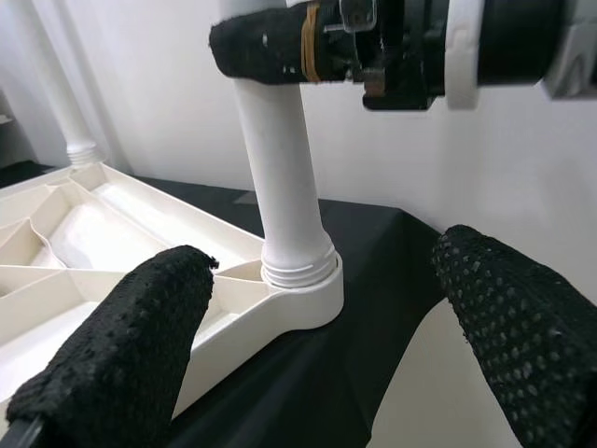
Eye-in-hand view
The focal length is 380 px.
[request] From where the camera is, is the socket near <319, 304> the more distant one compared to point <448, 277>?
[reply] Yes
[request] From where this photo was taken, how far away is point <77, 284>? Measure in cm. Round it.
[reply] 31 cm
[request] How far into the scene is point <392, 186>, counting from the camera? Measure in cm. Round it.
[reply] 43 cm
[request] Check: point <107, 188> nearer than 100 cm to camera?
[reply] Yes
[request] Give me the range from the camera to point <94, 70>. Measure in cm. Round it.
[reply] 68 cm
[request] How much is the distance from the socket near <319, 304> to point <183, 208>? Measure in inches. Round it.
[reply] 9 in
